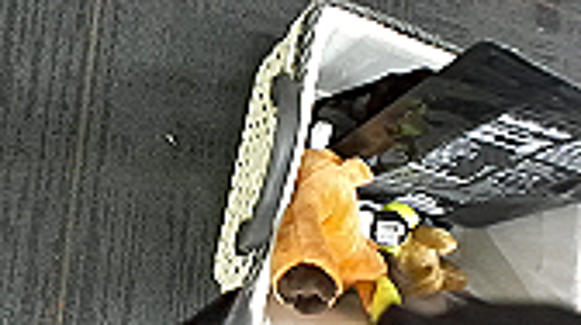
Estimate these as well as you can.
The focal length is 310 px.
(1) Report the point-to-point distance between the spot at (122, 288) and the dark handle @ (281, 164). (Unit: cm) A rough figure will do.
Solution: 28
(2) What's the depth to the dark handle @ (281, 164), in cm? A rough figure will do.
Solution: 18
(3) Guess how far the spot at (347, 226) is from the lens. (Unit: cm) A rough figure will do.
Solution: 28
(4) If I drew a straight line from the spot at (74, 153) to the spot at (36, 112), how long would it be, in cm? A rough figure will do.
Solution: 5
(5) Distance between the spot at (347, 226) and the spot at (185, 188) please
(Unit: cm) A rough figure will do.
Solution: 20
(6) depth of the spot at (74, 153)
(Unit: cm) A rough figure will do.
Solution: 33
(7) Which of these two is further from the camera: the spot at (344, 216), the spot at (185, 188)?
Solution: spot at (185, 188)
